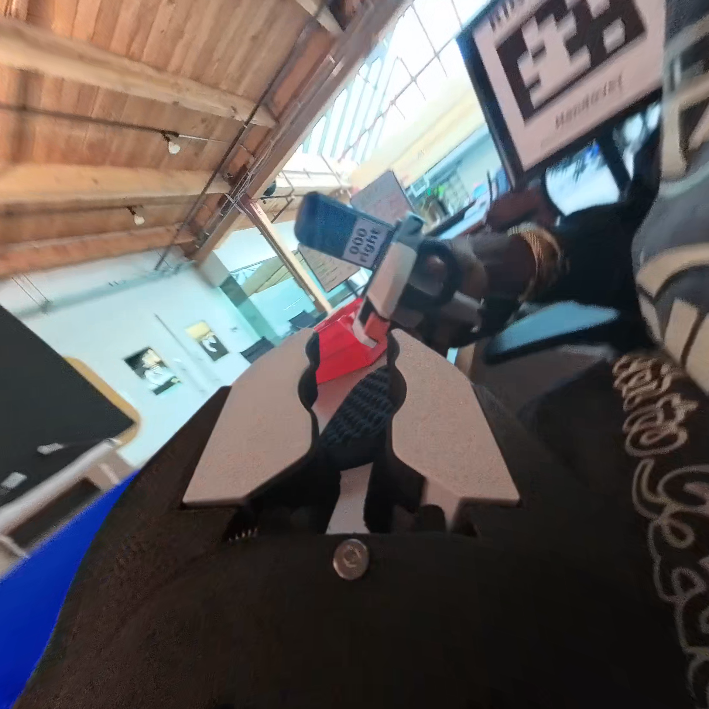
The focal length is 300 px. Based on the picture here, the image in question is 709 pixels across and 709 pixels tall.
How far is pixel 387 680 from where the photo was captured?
0.038 meters

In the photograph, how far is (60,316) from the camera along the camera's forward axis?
3989 mm

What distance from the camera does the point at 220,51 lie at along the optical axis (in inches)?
115.02

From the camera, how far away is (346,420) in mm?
319

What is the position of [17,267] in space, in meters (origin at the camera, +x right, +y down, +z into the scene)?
(-3.847, -0.993, 3.396)

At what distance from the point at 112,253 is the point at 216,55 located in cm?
289.8

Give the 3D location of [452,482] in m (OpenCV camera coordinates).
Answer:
(0.022, 0.028, 0.065)

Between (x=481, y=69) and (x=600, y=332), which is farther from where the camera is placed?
(x=481, y=69)

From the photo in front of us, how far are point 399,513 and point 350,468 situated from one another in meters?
0.089

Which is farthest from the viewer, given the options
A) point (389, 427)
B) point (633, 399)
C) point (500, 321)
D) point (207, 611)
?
point (500, 321)

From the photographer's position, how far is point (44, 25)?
2011mm

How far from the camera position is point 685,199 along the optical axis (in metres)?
0.133

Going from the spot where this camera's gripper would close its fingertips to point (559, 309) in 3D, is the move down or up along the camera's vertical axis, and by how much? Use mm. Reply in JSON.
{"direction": "up", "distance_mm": 50}

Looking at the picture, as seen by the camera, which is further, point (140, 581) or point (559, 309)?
point (559, 309)

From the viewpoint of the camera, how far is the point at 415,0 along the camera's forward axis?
10.158 feet

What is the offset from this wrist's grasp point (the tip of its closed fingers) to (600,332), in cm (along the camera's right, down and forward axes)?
(26.2, -1.3, 17.1)

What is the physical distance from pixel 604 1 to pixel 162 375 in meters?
5.478

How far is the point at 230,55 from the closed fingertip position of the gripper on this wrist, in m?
4.375

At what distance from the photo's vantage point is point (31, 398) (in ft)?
1.767

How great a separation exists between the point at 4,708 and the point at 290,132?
5075 millimetres

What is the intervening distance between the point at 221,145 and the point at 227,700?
5367 mm

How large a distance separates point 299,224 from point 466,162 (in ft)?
18.715

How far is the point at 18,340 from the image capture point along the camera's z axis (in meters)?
0.580

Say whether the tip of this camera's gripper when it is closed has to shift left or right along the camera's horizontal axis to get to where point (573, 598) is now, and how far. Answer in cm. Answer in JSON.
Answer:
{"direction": "right", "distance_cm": 3.5}

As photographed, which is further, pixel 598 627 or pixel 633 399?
pixel 633 399

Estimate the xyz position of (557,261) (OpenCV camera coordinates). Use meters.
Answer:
(0.185, -0.085, 0.272)

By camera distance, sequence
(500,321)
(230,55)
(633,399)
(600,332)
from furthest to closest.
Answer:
(230,55)
(600,332)
(500,321)
(633,399)
